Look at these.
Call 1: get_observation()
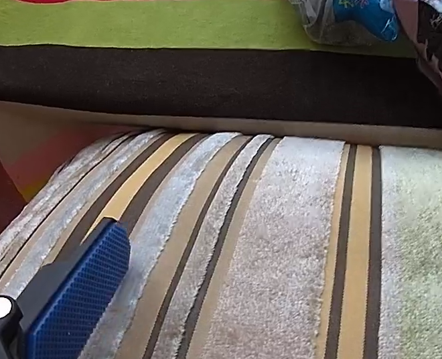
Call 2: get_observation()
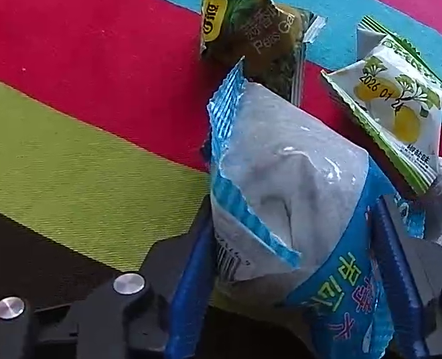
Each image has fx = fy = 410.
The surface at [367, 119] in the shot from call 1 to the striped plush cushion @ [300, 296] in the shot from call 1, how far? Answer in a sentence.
The direct distance between the surface at [367, 119] in the shot from call 1 and the striped plush cushion @ [300, 296] in the shot from call 1 works out to 105 mm.
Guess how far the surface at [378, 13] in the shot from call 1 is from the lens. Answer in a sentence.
From the lens, the surface at [378, 13] in the shot from call 1 is about 165 mm away.
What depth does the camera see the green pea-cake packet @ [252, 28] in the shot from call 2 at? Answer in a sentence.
The camera depth at the green pea-cake packet @ [252, 28] in the shot from call 2 is 138 mm.
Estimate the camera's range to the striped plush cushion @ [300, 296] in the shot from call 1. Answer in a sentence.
The camera is separated from the striped plush cushion @ [300, 296] in the shot from call 1 by 109 mm.
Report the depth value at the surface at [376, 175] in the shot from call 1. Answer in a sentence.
The photo places the surface at [376, 175] in the shot from call 1 at a depth of 142 mm.
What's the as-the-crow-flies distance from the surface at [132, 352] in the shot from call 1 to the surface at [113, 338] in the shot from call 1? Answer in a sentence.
distance from the surface at [132, 352] in the shot from call 1 to the surface at [113, 338] in the shot from call 1 is roughly 7 mm
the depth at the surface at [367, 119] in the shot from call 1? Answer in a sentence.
Looking through the camera, the surface at [367, 119] in the shot from call 1 is about 182 mm away.
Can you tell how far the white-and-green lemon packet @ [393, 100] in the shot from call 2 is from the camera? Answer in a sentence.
The depth of the white-and-green lemon packet @ [393, 100] in the shot from call 2 is 140 mm.
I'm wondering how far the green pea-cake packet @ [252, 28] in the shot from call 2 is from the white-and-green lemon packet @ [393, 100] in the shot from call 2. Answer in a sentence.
From the white-and-green lemon packet @ [393, 100] in the shot from call 2 to the green pea-cake packet @ [252, 28] in the shot from call 2 it is 58 mm.
